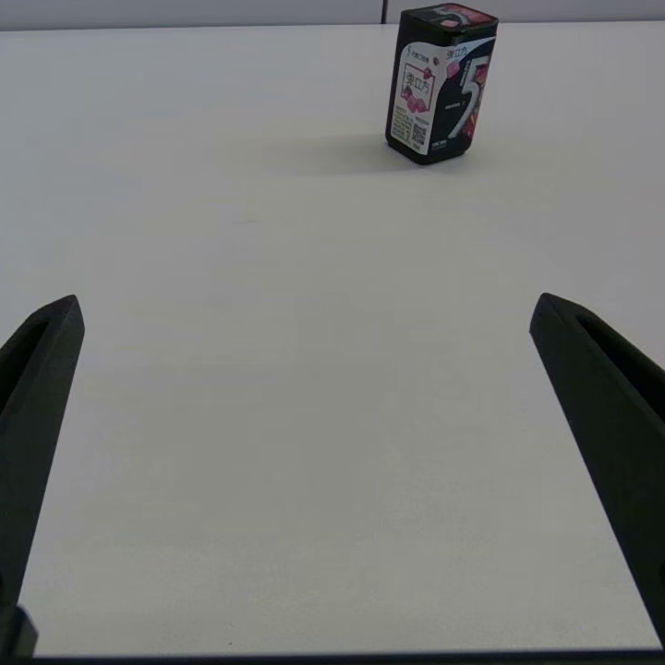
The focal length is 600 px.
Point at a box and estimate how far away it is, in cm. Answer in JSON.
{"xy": [442, 84], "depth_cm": 32.4}
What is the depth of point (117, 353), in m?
0.25
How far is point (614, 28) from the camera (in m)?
0.56
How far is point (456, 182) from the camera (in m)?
0.35
